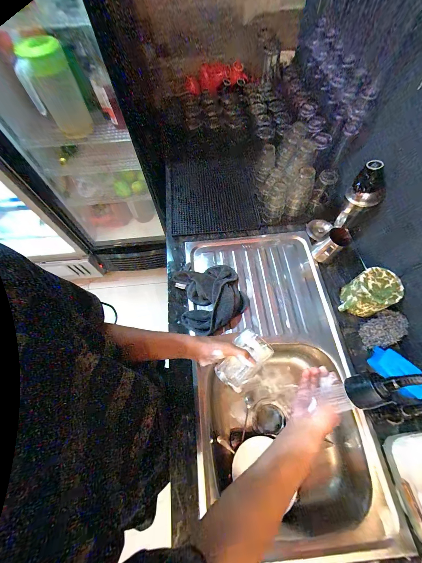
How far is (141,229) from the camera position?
1.383 meters

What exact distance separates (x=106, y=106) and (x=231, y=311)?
0.858 m

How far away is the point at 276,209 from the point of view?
27.62 inches

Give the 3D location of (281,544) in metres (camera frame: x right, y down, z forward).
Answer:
(0.138, 0.515, 0.440)

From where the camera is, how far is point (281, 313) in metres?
0.632

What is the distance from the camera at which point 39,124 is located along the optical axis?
31.41 inches

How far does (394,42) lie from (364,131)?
0.168 metres

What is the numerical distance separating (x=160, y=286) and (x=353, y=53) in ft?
4.767

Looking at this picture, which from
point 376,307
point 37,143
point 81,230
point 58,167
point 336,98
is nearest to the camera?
point 376,307

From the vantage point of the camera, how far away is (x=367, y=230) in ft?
2.019

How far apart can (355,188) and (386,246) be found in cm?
17.3

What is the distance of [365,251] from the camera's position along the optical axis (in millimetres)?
622

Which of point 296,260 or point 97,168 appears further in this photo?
point 97,168

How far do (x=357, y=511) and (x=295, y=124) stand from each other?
99.8 centimetres

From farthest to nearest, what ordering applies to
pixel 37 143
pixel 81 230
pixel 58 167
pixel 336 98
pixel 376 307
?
1. pixel 81 230
2. pixel 58 167
3. pixel 37 143
4. pixel 336 98
5. pixel 376 307

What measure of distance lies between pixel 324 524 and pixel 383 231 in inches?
26.49

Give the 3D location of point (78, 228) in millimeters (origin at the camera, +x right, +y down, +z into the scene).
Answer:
(-730, -290, 1239)

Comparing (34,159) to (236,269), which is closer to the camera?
(236,269)

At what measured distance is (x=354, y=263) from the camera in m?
0.640

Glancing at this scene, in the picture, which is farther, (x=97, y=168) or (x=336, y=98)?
(x=97, y=168)

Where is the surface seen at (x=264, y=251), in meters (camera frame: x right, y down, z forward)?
(0.172, -0.096, 0.724)

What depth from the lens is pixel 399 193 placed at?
57.0 cm

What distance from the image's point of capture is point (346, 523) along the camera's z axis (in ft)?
1.447
